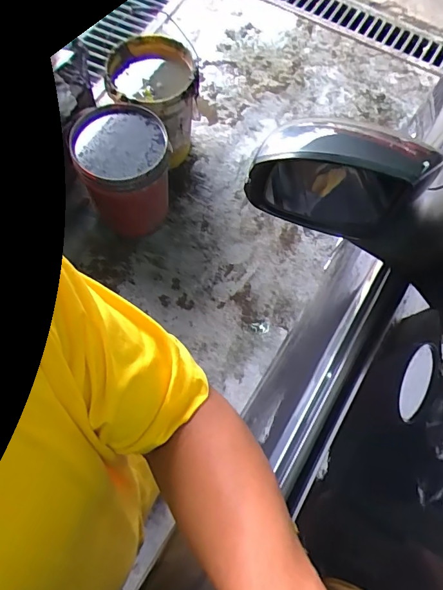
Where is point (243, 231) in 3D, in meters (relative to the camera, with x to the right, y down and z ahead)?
(0.088, -0.253, 1.781)

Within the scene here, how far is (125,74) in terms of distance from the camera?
65.05 inches

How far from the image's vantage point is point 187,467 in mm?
332

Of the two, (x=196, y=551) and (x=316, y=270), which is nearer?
(x=196, y=551)

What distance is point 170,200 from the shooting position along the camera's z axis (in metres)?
1.875

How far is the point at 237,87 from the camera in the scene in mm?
2180

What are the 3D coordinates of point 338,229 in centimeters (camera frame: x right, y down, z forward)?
(17.6, -9.9, 68.1)

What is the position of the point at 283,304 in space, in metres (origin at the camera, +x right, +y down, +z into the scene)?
(0.229, 0.037, 1.663)

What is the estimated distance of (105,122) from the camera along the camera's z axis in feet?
4.958

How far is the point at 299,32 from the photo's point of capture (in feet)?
7.881

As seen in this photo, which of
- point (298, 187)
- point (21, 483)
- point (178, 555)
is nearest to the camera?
point (21, 483)

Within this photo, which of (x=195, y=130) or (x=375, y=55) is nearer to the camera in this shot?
(x=195, y=130)

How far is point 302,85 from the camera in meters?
2.183

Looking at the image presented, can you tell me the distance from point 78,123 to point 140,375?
55.91 inches

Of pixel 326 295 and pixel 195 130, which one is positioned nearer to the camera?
pixel 326 295

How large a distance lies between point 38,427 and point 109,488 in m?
0.125

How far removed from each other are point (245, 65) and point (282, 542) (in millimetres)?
2370

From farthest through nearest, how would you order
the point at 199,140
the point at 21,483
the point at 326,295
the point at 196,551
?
the point at 199,140, the point at 326,295, the point at 196,551, the point at 21,483

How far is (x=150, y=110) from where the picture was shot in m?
1.536

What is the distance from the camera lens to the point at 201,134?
201.8 cm

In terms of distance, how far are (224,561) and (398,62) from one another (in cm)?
261.1

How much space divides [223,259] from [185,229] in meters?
0.195

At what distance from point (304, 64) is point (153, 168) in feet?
4.298
